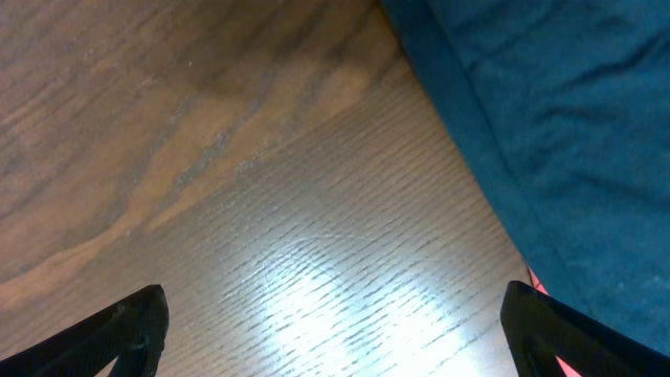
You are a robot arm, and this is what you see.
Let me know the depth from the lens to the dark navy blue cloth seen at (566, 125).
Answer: 16.3 cm
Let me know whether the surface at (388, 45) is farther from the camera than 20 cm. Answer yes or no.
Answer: No
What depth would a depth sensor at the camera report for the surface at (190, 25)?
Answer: 16.8 cm
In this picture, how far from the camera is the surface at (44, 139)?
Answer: 18.0 cm
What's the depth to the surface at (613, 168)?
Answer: 16.5 cm
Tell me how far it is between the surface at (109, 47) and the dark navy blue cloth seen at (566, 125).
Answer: 23.0 cm
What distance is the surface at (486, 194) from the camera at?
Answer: 17.6 cm
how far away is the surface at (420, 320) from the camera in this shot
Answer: 19.9 cm
